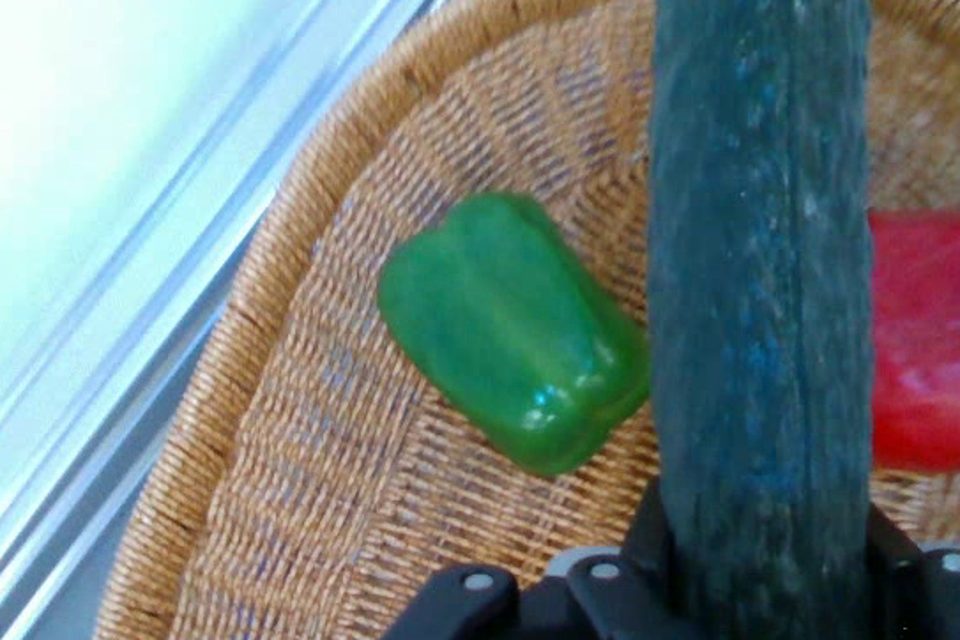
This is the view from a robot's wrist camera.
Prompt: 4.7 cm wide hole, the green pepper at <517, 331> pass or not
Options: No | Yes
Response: No

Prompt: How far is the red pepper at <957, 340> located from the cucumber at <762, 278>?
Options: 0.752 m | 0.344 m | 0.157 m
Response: 0.157 m

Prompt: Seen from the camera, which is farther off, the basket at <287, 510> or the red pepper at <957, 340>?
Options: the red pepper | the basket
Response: the basket

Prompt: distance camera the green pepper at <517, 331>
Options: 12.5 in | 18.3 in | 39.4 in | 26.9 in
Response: 12.5 in

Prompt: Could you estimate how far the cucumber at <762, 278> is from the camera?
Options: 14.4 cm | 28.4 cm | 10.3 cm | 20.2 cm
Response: 14.4 cm

